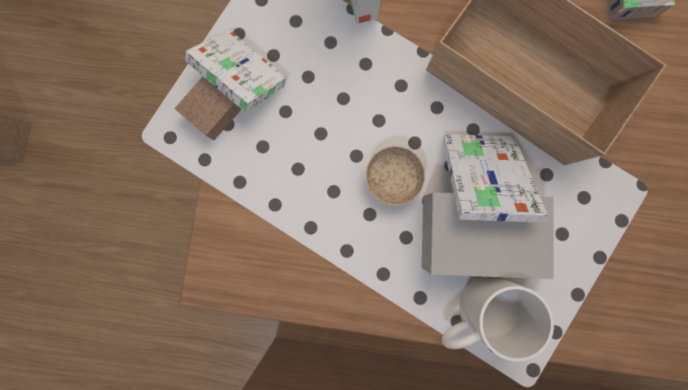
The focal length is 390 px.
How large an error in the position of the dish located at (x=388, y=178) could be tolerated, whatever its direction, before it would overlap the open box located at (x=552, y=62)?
About 101 mm.

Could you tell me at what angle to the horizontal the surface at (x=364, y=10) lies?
About 90°.

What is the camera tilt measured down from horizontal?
About 86°.

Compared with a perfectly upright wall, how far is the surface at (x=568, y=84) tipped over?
About 90°.

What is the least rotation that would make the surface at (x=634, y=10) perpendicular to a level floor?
About 1°.

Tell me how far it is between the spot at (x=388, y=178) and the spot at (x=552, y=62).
About 255 mm.

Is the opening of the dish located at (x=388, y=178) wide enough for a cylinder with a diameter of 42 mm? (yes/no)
Yes.

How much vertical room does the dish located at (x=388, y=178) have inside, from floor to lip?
About 20 mm.

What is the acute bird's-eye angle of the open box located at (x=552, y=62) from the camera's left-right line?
About 36°.

